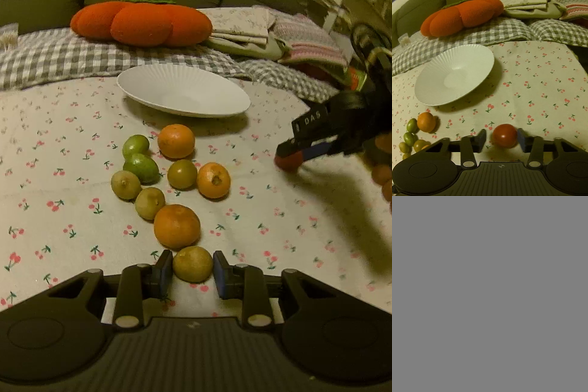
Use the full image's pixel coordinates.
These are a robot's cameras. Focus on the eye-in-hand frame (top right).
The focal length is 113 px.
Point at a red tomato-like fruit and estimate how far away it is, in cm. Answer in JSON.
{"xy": [505, 135], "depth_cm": 13.4}
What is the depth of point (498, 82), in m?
0.239
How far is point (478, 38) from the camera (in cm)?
31.6
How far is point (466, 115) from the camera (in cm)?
20.2
